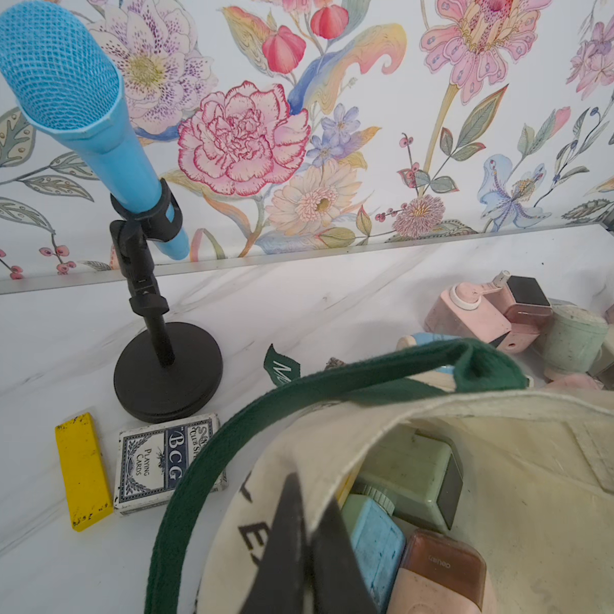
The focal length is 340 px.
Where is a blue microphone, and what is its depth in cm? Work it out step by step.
Position in the image: (64, 80)
Endpoints: (46, 133), (121, 77)
Size in pixels = √((121 - 46)² + (133 - 77)²) = 94 px
Physical size ≈ 4.4 cm
Distance from the camera = focal length · physical size / size in pixels = 340 · 4.4 / 94 = 15.9 cm
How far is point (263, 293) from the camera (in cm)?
46.4
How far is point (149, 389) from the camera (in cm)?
34.9
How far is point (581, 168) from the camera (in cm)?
58.7
